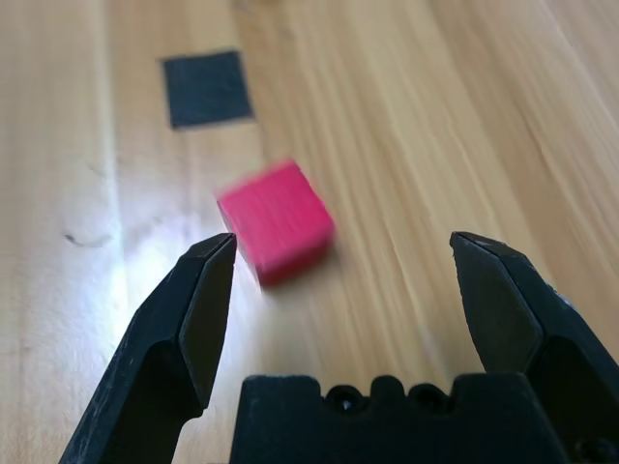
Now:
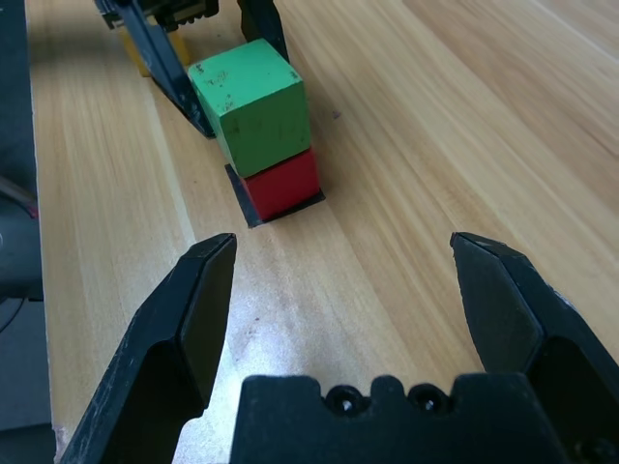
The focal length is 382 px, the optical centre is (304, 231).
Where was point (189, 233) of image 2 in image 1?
[107, 118]
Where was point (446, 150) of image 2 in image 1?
[387, 101]
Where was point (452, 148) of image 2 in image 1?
[394, 101]
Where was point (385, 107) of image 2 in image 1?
[344, 41]
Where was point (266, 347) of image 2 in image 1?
[156, 246]
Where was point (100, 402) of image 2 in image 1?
on the gripper
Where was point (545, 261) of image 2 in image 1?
[439, 229]
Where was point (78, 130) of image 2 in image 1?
out of view
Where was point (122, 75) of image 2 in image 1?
out of view
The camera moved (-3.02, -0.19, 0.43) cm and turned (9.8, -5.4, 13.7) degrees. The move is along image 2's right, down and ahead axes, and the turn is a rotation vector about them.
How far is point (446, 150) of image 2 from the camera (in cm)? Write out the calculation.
Match in image 1: (387, 101)
Lens distortion: small
Without the rotation = (387, 101) rotated by (-9.8, 5.4, -13.7) degrees = (395, 149)
Parallax in x = 395 - 446 = -51 px
Pixels from centre = 395 - 304 = 91 px
Depth = (focal length · move right - pixels from centre · move ahead) / parallax = (382 · (-3.02) - 91 · 0.43) / (-51) = (-1153.64 - 39.13) / (-51) = -1192.77 / (-51) = 23.4 cm
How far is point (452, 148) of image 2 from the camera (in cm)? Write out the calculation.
Match in image 1: (394, 101)
Lens distortion: small
Without the rotation = (394, 101) rotated by (-9.8, 5.4, -13.7) degrees = (402, 147)
Parallax in x = 402 - 452 = -50 px
Pixels from centre = 402 - 304 = 98 px
Depth = (focal length · move right - pixels from centre · move ahead) / parallax = (382 · (-3.02) - 98 · 0.43) / (-50) = (-1153.64 - 42.14) / (-50) = -1195.78 / (-50) = 23.9 cm
